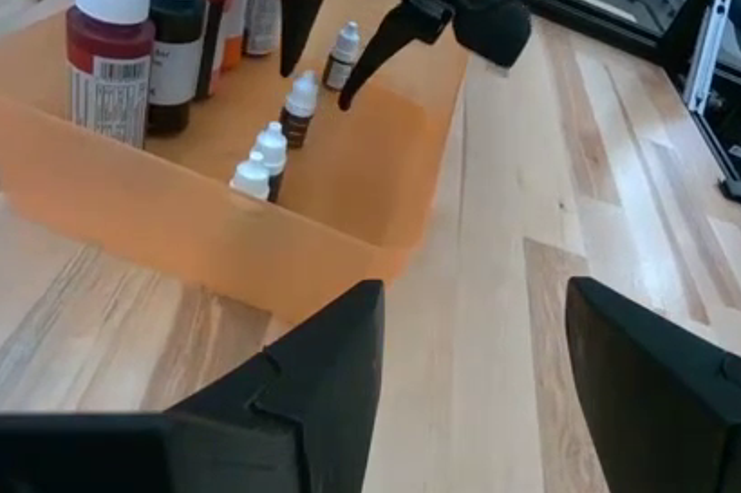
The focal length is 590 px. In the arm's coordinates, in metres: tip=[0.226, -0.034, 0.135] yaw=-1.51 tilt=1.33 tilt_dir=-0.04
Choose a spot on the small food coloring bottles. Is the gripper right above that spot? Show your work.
Small food coloring bottles: pixel (300, 111)
Going straight down, the gripper lands: below the picture
Offset right in the picture ≈ -0.051 m
Offset up in the picture ≈ 0.236 m
Picture right, in the arm's axes = (cos(yaw), sin(yaw)) = (cos(-1.51), sin(-1.51)) = (0.061, -0.998)
Picture up, in the arm's axes = (-sin(yaw), cos(yaw)) = (0.998, 0.061)
Move = offset right × picture right + offset up × picture up = -0.051 × (0.061, -0.998) + 0.236 × (0.998, 0.061) = (0.232, 0.065) m
Goal = tip + move = (0.226, -0.034) + (0.232, 0.065) = (0.458, 0.031) m
Distance to move = √(0.232² + 0.065²) = 0.241 m
Lined up (within 0.02 m)? 0.241 ≥ 0.02, so no
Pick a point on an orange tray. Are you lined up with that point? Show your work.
Orange tray: pixel (206, 246)
Going straight down, the gripper lands: below the picture
Offset right in the picture ≈ -0.066 m
Offset up in the picture ≈ 0.112 m
Picture right, in the arm's axes = (cos(yaw), sin(yaw)) = (cos(-1.51), sin(-1.51)) = (0.061, -0.998)
Picture up, in the arm's axes = (-sin(yaw), cos(yaw)) = (0.998, 0.061)
Move = offset right × picture right + offset up × picture up = -0.066 × (0.061, -0.998) + 0.112 × (0.998, 0.061) = (0.108, 0.073) m
Goal = tip + move = (0.226, -0.034) + (0.108, 0.073) = (0.334, 0.039) m
Distance to move = √(0.108² + 0.073²) = 0.130 m
Lined up (within 0.02 m)? 0.130 ≥ 0.02, so no
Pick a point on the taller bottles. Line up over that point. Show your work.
Taller bottles: pixel (112, 29)
Going straight down, the gripper lands: below the picture
Offset right in the picture ≈ -0.130 m
Offset up in the picture ≈ 0.161 m
Picture right, in the arm's axes = (cos(yaw), sin(yaw)) = (cos(-1.51), sin(-1.51)) = (0.061, -0.998)
Picture up, in the arm's axes = (-sin(yaw), cos(yaw)) = (0.998, 0.061)
Move = offset right × picture right + offset up × picture up = -0.130 × (0.061, -0.998) + 0.161 × (0.998, 0.061) = (0.153, 0.140) m
Goal = tip + move = (0.226, -0.034) + (0.153, 0.140) = (0.379, 0.106) m
Distance to move = √(0.153² + 0.140²) = 0.207 m
Lined up before moving (within 0.02 m)? 0.207 ≥ 0.02, so no
